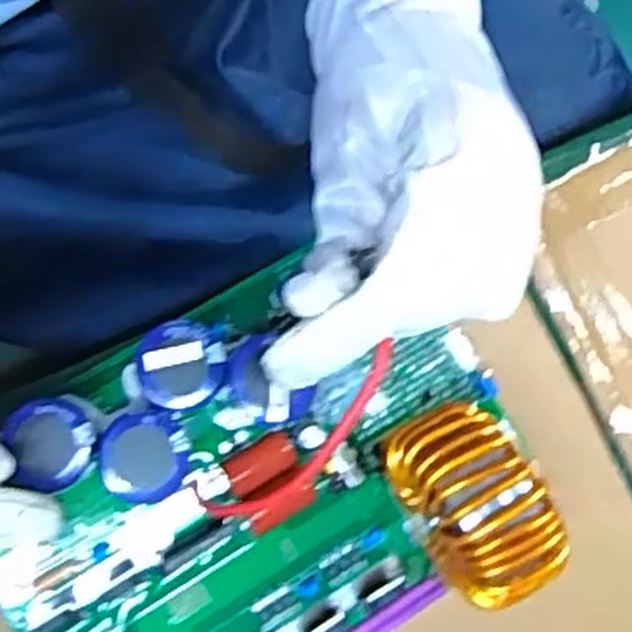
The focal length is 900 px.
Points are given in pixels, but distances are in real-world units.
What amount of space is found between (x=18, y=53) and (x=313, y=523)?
10.03 inches

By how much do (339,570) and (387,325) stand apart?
12.3 cm

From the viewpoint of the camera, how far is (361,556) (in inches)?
13.76

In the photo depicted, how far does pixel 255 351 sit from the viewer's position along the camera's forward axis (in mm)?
303

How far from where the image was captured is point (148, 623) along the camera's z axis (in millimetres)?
331

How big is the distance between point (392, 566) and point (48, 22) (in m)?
0.283

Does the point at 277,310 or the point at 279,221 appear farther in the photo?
the point at 279,221

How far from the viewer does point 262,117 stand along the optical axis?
0.464 m

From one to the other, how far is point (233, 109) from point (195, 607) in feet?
0.808

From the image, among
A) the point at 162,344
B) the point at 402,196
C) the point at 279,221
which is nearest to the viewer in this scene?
the point at 402,196

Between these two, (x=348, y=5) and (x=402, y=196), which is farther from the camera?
(x=348, y=5)

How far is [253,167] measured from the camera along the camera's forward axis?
1.529 ft

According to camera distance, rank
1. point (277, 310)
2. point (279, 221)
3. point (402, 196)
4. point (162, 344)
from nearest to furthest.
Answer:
point (402, 196)
point (162, 344)
point (277, 310)
point (279, 221)

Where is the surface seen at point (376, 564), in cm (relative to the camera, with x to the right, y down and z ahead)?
(2.1, 9.1, 35.1)

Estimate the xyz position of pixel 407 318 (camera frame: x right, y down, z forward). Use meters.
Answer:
(0.026, 0.000, 0.270)

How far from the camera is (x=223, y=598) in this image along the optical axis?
0.339 meters

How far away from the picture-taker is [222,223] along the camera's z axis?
1.387ft

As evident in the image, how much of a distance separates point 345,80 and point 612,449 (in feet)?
0.638

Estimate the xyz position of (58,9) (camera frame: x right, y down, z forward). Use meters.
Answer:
(-0.122, -0.145, 0.403)

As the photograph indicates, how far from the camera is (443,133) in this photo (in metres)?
0.254

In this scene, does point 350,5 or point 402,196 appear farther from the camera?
point 350,5

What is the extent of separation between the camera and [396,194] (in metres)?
0.264

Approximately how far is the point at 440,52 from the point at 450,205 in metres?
0.049
